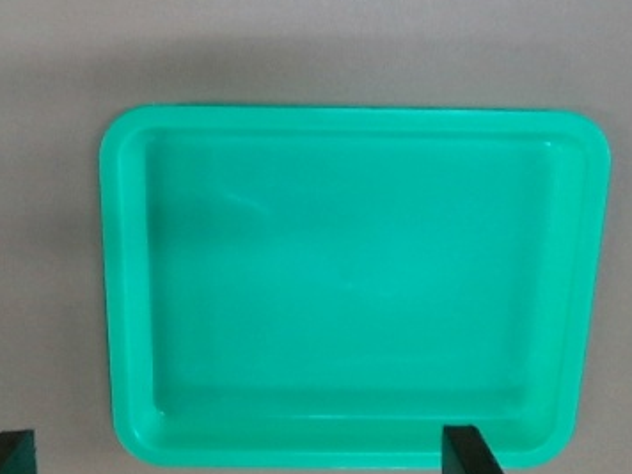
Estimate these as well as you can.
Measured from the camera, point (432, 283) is 50.1 centimeters away.
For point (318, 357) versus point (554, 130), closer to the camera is point (554, 130).
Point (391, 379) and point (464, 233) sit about 12.3 centimeters from each other.
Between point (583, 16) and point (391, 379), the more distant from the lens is point (391, 379).
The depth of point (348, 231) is 48.6 centimeters.
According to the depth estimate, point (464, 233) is 48.9 centimeters from the camera.
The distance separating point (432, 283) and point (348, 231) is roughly 7.2 centimeters.
